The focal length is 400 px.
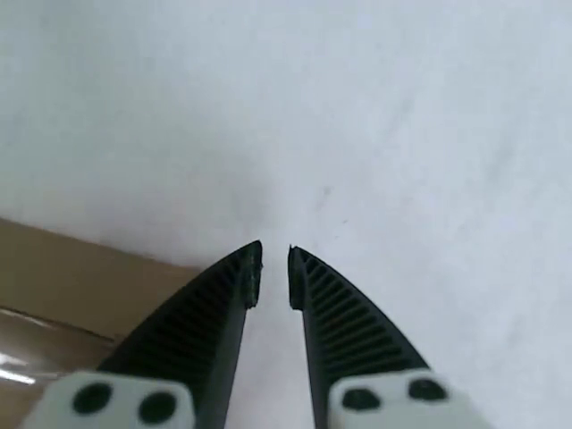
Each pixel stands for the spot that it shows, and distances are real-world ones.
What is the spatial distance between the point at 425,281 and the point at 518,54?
0.275 ft

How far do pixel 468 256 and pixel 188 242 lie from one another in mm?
107

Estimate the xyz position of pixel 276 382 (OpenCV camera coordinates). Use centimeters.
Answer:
(-0.2, 7.1, 16.9)

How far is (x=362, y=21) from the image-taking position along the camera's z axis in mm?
134

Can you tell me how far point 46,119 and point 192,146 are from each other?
0.191 ft

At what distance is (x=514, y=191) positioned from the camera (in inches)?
5.63

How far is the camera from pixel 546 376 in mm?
157

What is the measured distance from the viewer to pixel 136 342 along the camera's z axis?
0.298 ft

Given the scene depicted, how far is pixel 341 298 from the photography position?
0.110 meters

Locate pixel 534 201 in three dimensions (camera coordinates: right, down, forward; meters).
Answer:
(0.089, -0.003, 0.143)

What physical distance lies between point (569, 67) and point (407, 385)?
120 millimetres

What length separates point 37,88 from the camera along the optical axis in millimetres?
154

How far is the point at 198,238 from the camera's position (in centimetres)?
16.2

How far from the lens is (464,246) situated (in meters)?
0.150

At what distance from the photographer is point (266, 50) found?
142mm

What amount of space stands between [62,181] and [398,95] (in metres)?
0.133

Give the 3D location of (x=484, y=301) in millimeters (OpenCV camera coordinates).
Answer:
(77, 34, 153)

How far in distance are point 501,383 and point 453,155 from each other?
0.304 ft
